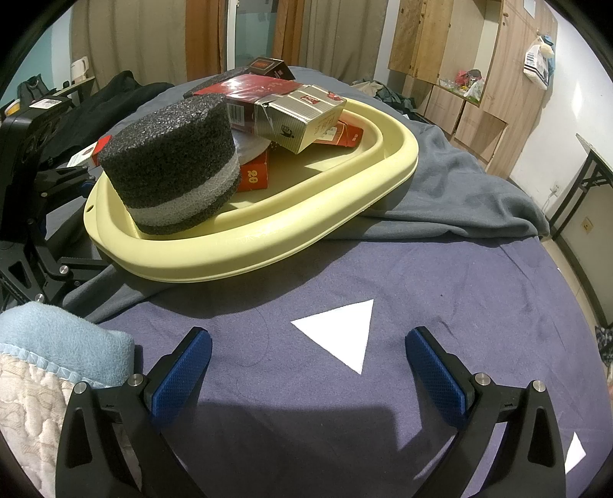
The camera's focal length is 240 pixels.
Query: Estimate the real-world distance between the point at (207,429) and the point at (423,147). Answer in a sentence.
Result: It comes to 24.4 centimeters.
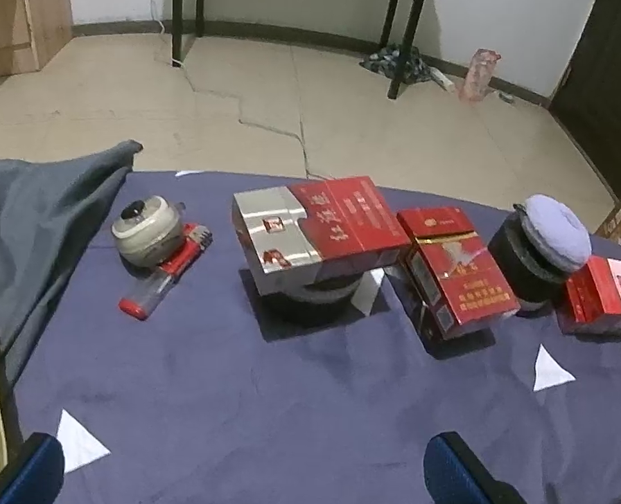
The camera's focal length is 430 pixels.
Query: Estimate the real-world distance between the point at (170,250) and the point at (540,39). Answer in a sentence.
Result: It comes to 232.1 centimeters.
